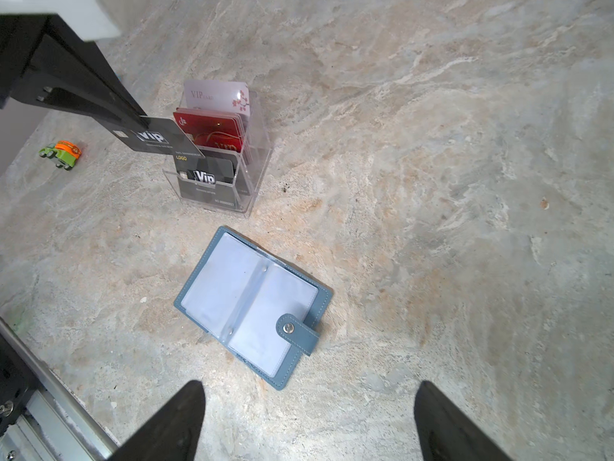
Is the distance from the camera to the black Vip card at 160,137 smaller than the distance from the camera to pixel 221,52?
Yes.
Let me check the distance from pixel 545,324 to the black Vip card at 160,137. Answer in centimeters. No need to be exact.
37 centimeters.
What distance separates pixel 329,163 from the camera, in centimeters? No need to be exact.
32 centimeters.
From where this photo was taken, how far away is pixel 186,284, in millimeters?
304 millimeters.
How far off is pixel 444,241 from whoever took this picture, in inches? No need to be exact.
10 inches.
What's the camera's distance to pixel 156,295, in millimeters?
314 millimeters.
